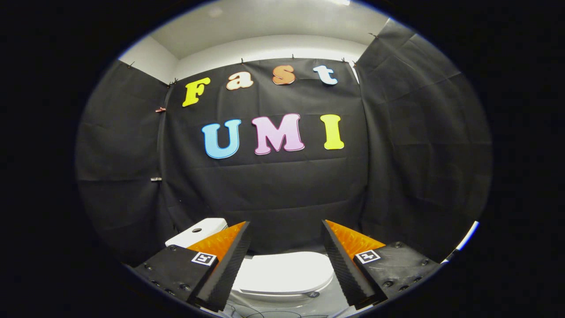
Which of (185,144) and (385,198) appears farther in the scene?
(185,144)

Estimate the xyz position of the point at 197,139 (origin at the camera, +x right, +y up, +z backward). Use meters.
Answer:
(-0.701, 0.232, -0.979)

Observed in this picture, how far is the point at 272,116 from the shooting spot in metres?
1.05

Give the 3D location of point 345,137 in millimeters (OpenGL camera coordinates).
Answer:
(468, 250, -1057)

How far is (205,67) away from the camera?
3.741ft

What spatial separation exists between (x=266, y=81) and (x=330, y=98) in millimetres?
609

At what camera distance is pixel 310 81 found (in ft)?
3.72

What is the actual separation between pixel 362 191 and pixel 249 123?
1070 millimetres

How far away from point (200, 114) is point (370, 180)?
5.099ft

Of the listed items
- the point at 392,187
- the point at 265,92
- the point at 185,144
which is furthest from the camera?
the point at 265,92

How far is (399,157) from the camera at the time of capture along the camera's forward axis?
0.76 metres

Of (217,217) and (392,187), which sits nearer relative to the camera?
(392,187)

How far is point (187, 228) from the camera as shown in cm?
93.5

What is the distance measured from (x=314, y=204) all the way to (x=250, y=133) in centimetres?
75.8

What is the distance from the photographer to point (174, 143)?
95.8cm

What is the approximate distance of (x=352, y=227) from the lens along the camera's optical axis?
106.3 cm

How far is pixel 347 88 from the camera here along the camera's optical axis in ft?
3.71

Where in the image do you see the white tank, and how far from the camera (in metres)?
(197, 232), 0.457 metres
